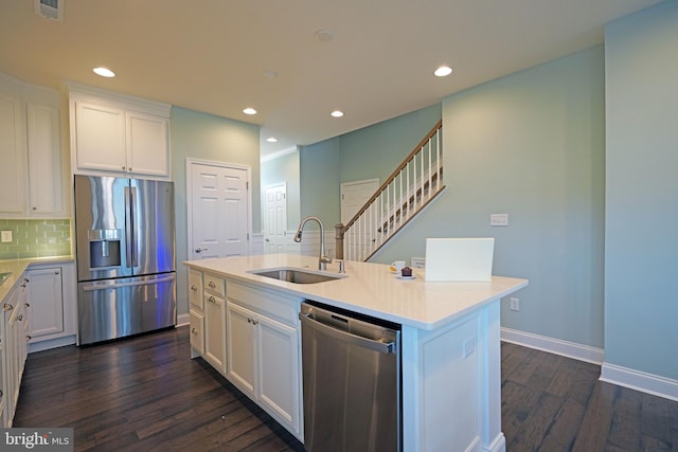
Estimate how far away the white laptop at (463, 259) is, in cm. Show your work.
Opposite edges: (425, 259), (493, 259)
True size ≈ 37.5 cm
Apparent size = 493 − 425 = 68 px
Focal length ≈ 310 px
Depth = focal length × true size ÷ apparent size = 310 × 37.5 ÷ 68 = 171.0 cm
